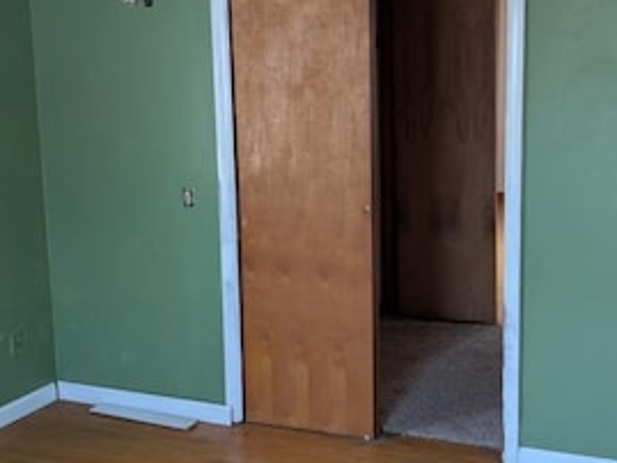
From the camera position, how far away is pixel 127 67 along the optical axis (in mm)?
4079

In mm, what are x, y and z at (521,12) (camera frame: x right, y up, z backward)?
(745, 763, -3351)

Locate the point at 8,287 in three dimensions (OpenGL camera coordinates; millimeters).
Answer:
(-1253, -236, -4199)

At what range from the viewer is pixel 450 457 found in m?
3.76

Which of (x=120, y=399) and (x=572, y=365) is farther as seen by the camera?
(x=120, y=399)

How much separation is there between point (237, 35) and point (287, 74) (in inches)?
10.0

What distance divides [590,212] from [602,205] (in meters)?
0.05

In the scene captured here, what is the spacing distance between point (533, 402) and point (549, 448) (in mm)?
183

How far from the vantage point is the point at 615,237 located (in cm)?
335

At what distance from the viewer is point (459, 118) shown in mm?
5370

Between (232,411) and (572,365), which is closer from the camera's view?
(572,365)

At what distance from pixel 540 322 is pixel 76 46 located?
221 cm

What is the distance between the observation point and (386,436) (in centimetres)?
399

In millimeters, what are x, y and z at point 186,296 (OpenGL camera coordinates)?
(-508, -276, -4168)

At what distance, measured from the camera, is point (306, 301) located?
3992 millimetres

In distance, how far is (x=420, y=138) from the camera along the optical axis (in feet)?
17.9

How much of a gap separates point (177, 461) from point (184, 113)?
1385mm

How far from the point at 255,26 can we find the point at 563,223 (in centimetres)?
142

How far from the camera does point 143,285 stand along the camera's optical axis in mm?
4242

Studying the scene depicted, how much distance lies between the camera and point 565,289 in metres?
3.47
